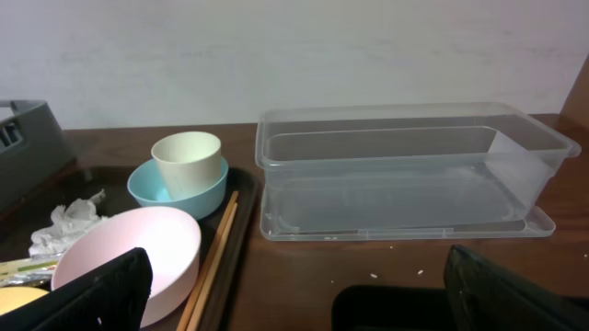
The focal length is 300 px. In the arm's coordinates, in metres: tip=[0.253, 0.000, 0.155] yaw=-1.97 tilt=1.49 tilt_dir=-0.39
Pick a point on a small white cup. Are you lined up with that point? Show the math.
Small white cup: at (187, 152)
Spot straight below the gripper: below the picture
Gap right in the picture ≈ -0.137 m
Gap up in the picture ≈ 0.265 m
Picture right, in the arm's axes = (cos(yaw), sin(yaw)) = (cos(-1.97), sin(-1.97)) = (-0.389, -0.921)
Picture up, in the arm's axes = (-sin(yaw), cos(yaw)) = (0.921, -0.389)
Move = gap right × picture right + gap up × picture up = -0.137 × (-0.389, -0.921) + 0.265 × (0.921, -0.389) = (0.297, 0.023) m
New position = tip + move = (0.253, 0.000) + (0.297, 0.023) = (0.550, 0.023) m
Distance to move = √(0.297² + 0.023²) = 0.298 m
Lined up (within 0.02 m)? 0.298 ≥ 0.02, so no
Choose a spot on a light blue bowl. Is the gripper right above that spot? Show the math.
Light blue bowl: at (145, 187)
Spot straight below the gripper: below the picture
Gap right in the picture ≈ -0.188 m
Gap up in the picture ≈ 0.238 m
Picture right, in the arm's axes = (cos(yaw), sin(yaw)) = (cos(-1.97), sin(-1.97)) = (-0.389, -0.921)
Picture up, in the arm's axes = (-sin(yaw), cos(yaw)) = (0.921, -0.389)
Move = gap right × picture right + gap up × picture up = -0.188 × (-0.389, -0.921) + 0.238 × (0.921, -0.389) = (0.292, 0.081) m
New position = tip + move = (0.253, 0.000) + (0.292, 0.081) = (0.545, 0.081) m
Distance to move = √(0.292² + 0.081²) = 0.303 m
Lined up (within 0.02 m)? 0.303 ≥ 0.02, so no
